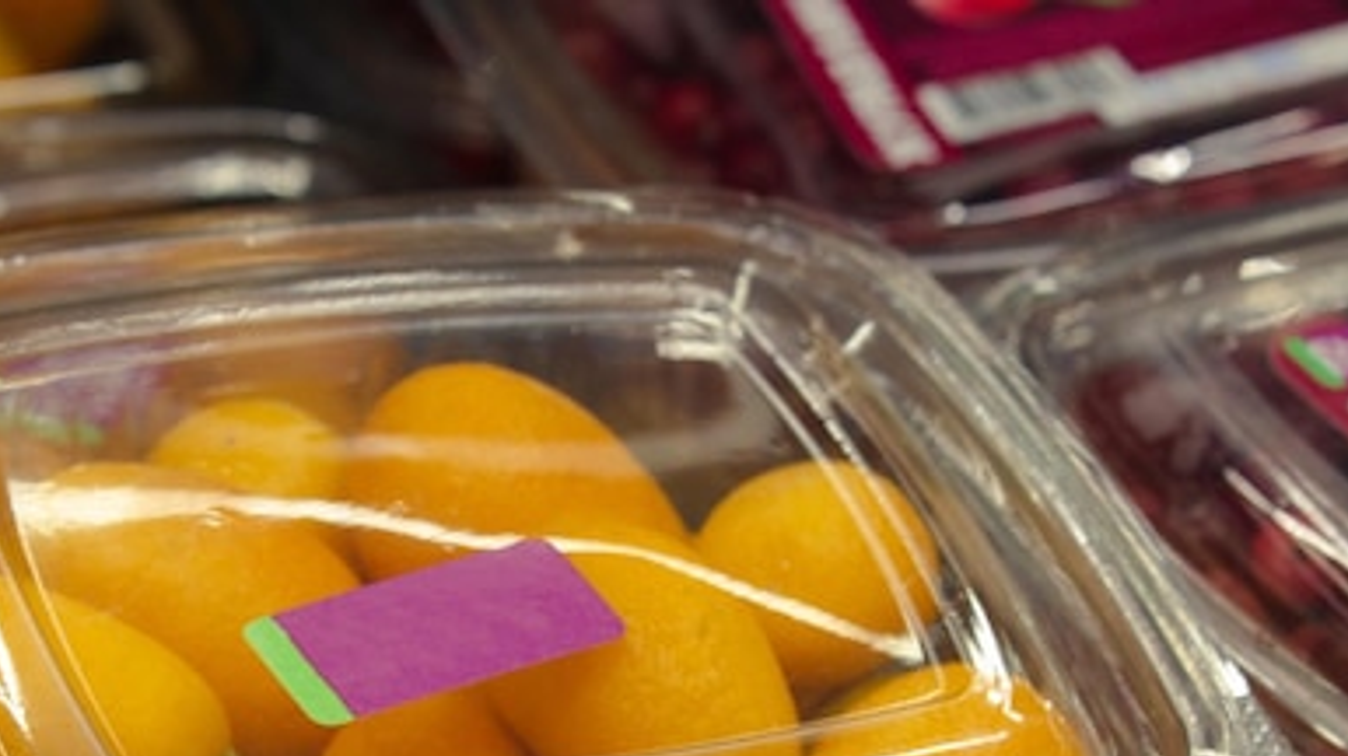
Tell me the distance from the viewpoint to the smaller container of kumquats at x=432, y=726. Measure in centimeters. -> 38.1 cm
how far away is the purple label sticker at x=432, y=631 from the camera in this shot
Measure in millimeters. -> 384 mm
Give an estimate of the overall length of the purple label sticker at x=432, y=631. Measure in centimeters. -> 3.1 cm
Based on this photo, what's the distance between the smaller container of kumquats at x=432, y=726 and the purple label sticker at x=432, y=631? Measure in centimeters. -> 0.9 cm
